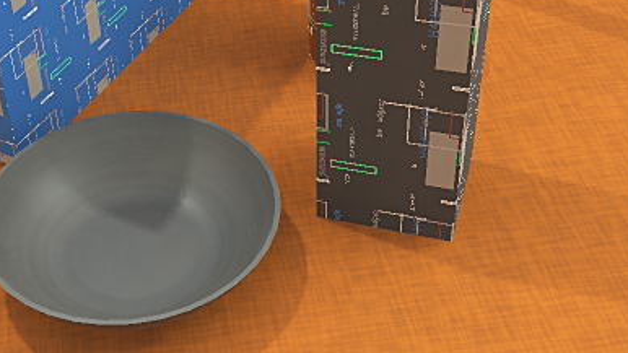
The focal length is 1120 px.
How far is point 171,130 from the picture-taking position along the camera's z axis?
668 millimetres

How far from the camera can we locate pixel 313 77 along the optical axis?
75.6 cm

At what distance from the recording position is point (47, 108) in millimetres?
691

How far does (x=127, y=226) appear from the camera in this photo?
64.5 cm

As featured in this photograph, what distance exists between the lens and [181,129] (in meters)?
0.666

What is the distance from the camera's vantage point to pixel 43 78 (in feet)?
2.219

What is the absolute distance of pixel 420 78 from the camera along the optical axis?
57.3 centimetres

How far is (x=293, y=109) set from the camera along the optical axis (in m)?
0.731

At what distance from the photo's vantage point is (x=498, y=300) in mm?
613
